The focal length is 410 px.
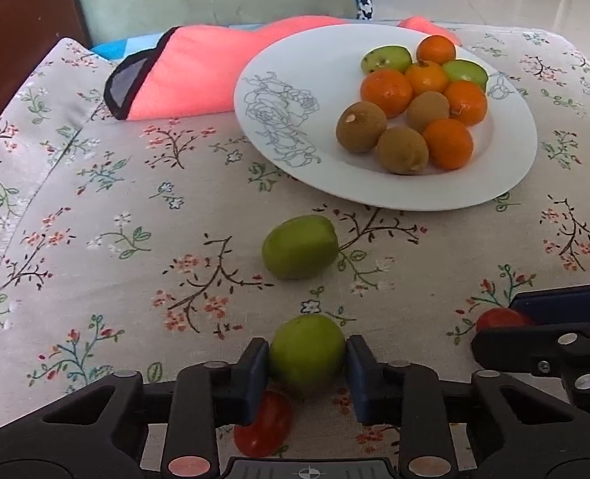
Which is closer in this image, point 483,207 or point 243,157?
point 483,207

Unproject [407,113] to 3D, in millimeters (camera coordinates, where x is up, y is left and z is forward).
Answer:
(78, -69, 239)

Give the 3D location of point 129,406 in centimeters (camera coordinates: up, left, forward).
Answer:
(-3.7, 3.8, 8.2)

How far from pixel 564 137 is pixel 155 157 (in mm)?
297

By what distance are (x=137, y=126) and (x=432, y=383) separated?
27.0 centimetres

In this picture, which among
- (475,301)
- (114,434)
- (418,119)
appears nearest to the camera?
(114,434)

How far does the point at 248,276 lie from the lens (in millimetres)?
195

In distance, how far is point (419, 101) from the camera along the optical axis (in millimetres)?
233

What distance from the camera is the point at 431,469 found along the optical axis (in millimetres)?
58

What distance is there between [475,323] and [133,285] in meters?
0.165

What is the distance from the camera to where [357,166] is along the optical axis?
0.741ft

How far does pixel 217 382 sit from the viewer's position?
10.4 cm

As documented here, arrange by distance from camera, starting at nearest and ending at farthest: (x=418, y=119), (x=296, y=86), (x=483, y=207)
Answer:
1. (x=483, y=207)
2. (x=418, y=119)
3. (x=296, y=86)

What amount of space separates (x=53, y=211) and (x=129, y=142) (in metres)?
0.073

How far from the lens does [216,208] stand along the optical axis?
0.730 ft

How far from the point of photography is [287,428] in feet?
0.477

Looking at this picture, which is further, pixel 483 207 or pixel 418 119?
pixel 418 119

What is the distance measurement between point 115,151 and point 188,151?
0.192ft

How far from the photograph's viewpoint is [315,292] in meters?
0.188

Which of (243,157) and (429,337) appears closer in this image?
(429,337)

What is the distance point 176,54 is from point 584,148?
31.7cm

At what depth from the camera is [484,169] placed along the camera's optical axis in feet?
0.725

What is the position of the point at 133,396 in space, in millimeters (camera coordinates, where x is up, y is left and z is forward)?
(-36, 38, 86)
